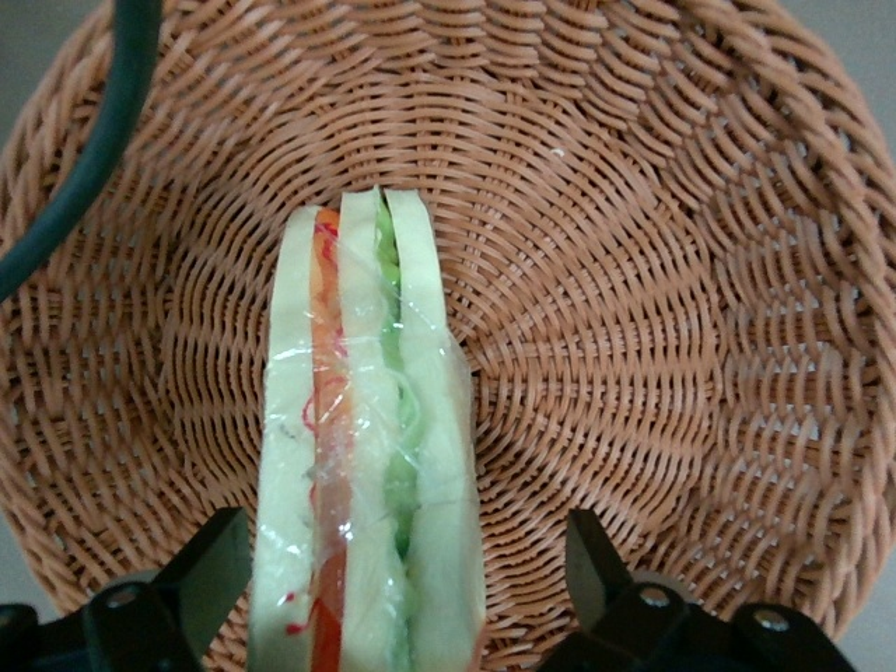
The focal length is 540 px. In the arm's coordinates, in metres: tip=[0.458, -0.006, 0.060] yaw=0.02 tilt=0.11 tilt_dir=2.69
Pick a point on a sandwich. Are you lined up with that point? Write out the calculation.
Sandwich: pixel (367, 464)
Going straight down, the gripper lands at: (411, 517)
Gap right in the picture ≈ -0.003 m
Gap up in the picture ≈ 0.028 m
Picture right, in the arm's axes = (cos(yaw), sin(yaw)) = (cos(0.02), sin(0.02)) = (1.000, 0.020)
Picture up, in the arm's axes = (-sin(yaw), cos(yaw)) = (-0.020, 1.000)
Move = gap right × picture right + gap up × picture up = -0.003 × (1.000, 0.020) + 0.028 × (-0.020, 1.000) = (-0.004, 0.028) m
Goal = tip + move = (0.458, -0.006) + (-0.004, 0.028) = (0.454, 0.022) m
Distance to move = √((-0.004)² + 0.028²) = 0.028 m
Lined up (within 0.02 m)? 0.028 ≥ 0.02, so no
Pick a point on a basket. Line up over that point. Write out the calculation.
Basket: pixel (672, 280)
Going straight down, the gripper lands at: (411, 517)
Gap right in the picture ≈ 0.087 m
Gap up in the picture ≈ 0.069 m
Picture right, in the arm's axes = (cos(yaw), sin(yaw)) = (cos(0.02), sin(0.02)) = (1.000, 0.020)
Picture up, in the arm's axes = (-sin(yaw), cos(yaw)) = (-0.020, 1.000)
Move = gap right × picture right + gap up × picture up = 0.087 × (1.000, 0.020) + 0.069 × (-0.020, 1.000) = (0.086, 0.071) m
Goal = tip + move = (0.458, -0.006) + (0.086, 0.071) = (0.544, 0.065) m
Distance to move = √(0.086² + 0.071²) = 0.112 m
Lined up to begin with (within 0.02 m)? 0.112 ≥ 0.02, so no
